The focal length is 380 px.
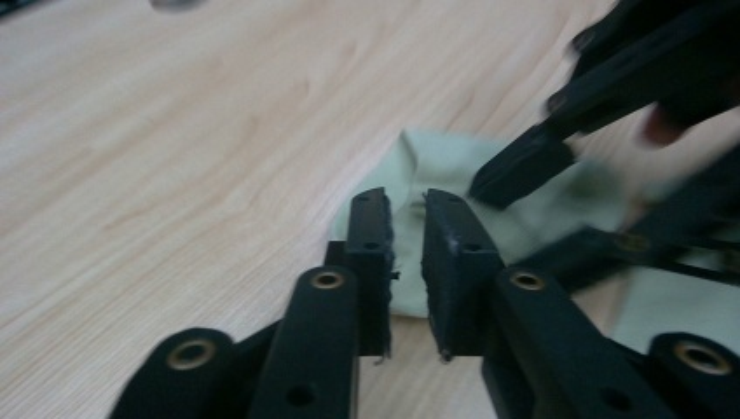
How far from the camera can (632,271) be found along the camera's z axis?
0.16m

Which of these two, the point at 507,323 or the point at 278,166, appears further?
the point at 278,166

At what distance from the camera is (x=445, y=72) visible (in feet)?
0.80

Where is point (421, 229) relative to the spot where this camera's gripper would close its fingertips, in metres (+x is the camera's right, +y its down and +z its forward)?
(0.014, 0.002, 0.061)

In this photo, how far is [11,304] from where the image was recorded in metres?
0.16

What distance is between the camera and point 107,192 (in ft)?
0.65

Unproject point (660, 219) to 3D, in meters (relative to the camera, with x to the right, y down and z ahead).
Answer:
(0.076, 0.002, 0.099)

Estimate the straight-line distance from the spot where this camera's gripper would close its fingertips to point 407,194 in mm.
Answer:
74

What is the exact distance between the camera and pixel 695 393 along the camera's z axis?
50 mm

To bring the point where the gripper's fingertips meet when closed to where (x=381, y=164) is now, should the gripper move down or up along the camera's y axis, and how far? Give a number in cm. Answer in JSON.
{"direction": "up", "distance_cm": 3.1}

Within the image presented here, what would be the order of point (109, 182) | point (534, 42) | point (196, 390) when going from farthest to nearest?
point (534, 42) > point (109, 182) > point (196, 390)

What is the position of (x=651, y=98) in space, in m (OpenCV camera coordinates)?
(0.089, -0.035, 0.119)

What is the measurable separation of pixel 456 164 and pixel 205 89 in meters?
0.17

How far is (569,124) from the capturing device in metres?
0.14

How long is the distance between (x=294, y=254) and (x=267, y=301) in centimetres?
2.4

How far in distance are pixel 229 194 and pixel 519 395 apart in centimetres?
16.6

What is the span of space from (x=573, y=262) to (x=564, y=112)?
0.05 m

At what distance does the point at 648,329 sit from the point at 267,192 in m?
0.18

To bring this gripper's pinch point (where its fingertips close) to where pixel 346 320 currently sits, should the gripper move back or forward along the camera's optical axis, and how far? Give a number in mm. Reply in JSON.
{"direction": "back", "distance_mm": 54}

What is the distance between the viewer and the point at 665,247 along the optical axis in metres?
0.10

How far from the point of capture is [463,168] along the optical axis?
18.7 cm

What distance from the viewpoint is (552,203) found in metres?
0.18

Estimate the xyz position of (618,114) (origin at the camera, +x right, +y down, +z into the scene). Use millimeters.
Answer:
(84, -32, 128)

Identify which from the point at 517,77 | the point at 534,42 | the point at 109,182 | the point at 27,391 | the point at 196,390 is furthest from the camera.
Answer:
the point at 534,42

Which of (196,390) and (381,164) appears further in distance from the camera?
(381,164)

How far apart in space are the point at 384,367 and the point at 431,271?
74 millimetres
